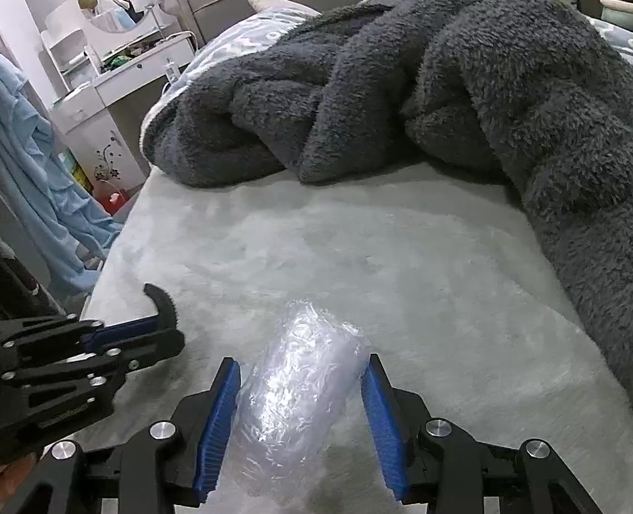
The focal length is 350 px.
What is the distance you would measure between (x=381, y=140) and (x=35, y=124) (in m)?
1.070

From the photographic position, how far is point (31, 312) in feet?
1.711

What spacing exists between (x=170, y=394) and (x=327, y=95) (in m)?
0.267

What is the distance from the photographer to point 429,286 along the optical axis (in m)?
0.199

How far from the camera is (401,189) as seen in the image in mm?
283

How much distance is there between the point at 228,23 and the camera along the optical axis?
4.118ft

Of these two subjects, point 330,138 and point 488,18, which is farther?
point 330,138

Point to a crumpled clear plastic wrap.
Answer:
(301, 401)

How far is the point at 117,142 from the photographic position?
1.392 meters

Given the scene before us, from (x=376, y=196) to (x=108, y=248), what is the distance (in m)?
1.254

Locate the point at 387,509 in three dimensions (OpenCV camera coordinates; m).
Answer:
(0.031, 0.106, 0.115)

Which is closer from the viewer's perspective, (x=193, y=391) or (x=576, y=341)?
(x=576, y=341)

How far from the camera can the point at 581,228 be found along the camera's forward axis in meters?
0.152

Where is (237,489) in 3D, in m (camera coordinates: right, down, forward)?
(-0.037, 0.112, 0.136)

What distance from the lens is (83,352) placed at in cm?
17.3

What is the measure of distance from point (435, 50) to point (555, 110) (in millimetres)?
83

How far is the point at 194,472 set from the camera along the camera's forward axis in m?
0.060

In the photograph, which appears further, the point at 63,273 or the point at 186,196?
the point at 63,273
